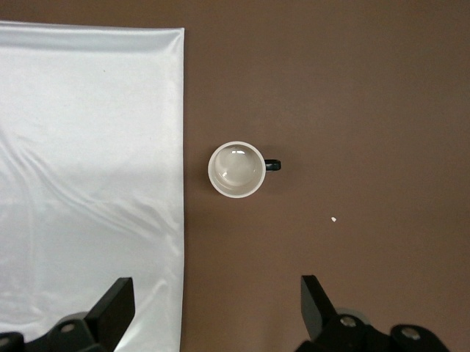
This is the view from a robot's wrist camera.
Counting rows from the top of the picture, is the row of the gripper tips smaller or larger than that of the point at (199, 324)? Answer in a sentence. The row number is smaller for the gripper tips.
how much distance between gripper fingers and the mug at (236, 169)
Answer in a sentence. Distance is 391 millimetres.
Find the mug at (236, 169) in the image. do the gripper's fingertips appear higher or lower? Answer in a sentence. In the image, the gripper's fingertips appear lower than the mug at (236, 169).
